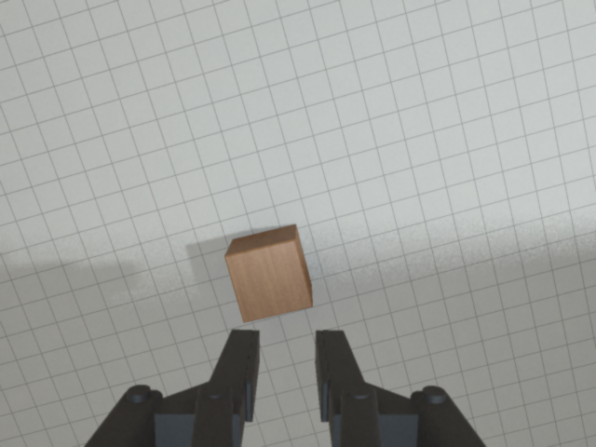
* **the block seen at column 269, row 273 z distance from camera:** 23.5 cm
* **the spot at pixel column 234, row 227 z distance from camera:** 26.2 cm
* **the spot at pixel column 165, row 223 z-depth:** 26.2 cm
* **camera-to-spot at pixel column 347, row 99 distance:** 24.9 cm
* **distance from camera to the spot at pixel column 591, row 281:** 26.6 cm
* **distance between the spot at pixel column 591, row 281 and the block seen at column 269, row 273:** 15.3 cm
